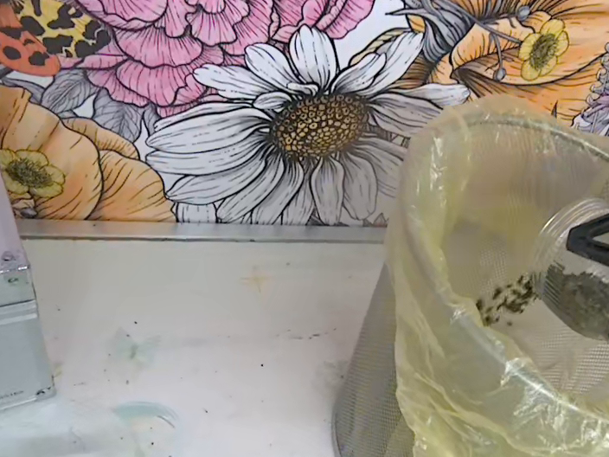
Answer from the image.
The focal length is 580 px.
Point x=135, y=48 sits 56.2 cm from the camera.
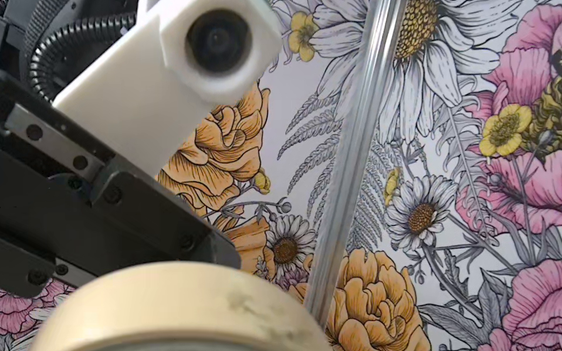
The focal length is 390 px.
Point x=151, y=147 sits 16.8 cm from the camera.
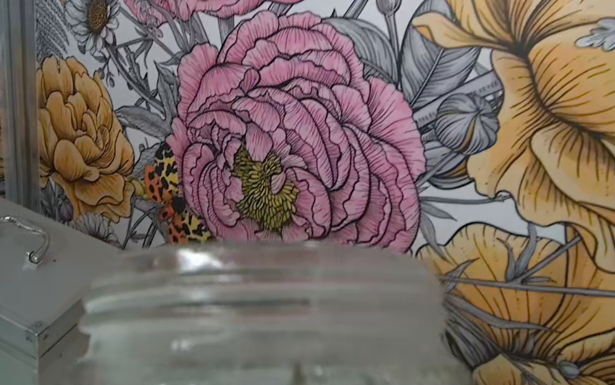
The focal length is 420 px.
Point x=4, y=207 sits 54.1 cm from the camera.
